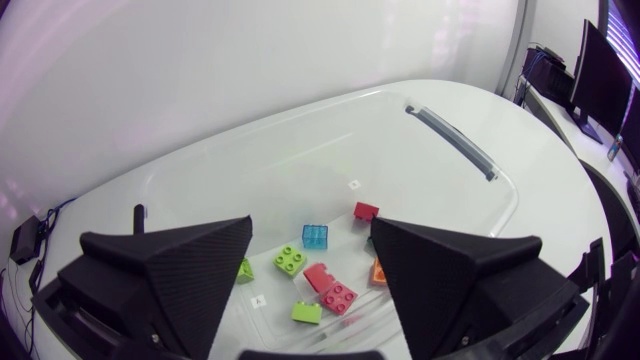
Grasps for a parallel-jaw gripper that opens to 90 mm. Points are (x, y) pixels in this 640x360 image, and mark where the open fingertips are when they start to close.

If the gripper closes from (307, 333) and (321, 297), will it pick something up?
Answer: Yes

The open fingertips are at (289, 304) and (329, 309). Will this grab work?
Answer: Yes

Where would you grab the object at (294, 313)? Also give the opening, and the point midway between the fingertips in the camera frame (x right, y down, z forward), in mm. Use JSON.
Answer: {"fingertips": [[305, 331], [311, 297]], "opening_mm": 45, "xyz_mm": [-3, 178, 224]}

